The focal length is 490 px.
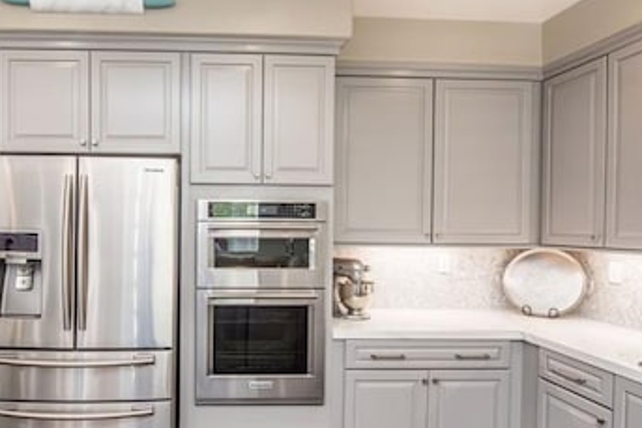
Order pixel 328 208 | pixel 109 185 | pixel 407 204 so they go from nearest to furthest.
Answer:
pixel 109 185
pixel 328 208
pixel 407 204

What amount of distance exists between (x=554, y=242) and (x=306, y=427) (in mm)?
1789

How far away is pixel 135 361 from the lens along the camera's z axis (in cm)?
218

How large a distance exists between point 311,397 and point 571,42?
246 centimetres

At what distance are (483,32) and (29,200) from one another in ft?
9.18

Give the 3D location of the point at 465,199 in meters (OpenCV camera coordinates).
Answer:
(0.82, -0.08, 3.20)

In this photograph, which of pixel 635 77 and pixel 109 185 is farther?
pixel 635 77

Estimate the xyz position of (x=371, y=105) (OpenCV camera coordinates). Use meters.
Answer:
(0.26, -0.65, 3.08)

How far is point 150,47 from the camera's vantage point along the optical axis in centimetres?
242

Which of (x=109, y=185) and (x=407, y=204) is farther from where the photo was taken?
(x=407, y=204)

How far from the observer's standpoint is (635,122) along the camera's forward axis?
271cm

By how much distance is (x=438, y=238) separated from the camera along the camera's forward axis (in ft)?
10.4

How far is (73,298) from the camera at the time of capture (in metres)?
2.12

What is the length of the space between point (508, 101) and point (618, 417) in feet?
5.97

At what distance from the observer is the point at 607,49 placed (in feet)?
9.42

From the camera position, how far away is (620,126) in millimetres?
2787

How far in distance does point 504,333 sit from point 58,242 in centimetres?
237

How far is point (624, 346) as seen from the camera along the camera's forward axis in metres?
2.63

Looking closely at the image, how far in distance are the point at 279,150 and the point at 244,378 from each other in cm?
121

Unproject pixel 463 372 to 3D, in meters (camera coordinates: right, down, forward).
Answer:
(0.73, 0.87, 2.83)

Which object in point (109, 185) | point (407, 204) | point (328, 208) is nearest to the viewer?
point (109, 185)

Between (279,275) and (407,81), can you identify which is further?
(407,81)

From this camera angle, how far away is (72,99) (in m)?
2.31
